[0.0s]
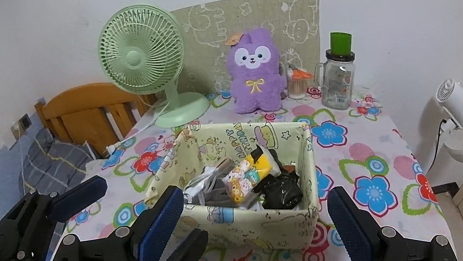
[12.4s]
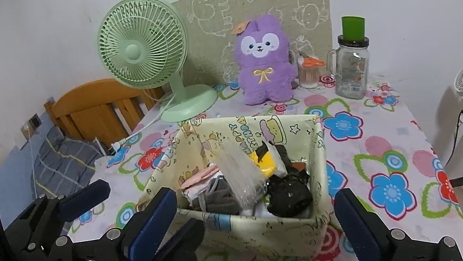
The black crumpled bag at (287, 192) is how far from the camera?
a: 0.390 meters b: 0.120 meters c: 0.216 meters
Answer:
c
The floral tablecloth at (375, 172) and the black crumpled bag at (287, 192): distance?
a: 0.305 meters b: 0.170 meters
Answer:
b
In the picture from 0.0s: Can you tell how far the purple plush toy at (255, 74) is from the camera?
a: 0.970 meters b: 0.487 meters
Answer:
b
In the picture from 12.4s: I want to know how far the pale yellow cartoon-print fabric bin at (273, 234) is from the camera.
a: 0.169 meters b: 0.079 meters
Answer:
a
